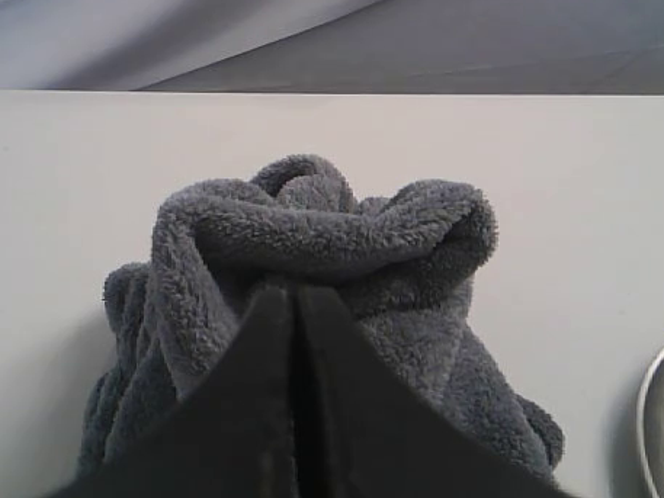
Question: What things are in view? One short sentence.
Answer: A crumpled grey towel, a pale flat surface, part of a round-rimmed object, grey fabric behind, and the dark gripper are in view.

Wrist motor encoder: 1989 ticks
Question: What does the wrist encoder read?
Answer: 1989 ticks

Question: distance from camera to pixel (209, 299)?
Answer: 24.2 centimetres

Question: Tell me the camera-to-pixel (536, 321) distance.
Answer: 41.9 centimetres

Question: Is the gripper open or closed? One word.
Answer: Closed

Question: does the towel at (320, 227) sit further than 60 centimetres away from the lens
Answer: no

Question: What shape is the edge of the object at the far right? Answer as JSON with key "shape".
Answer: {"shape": "curved"}

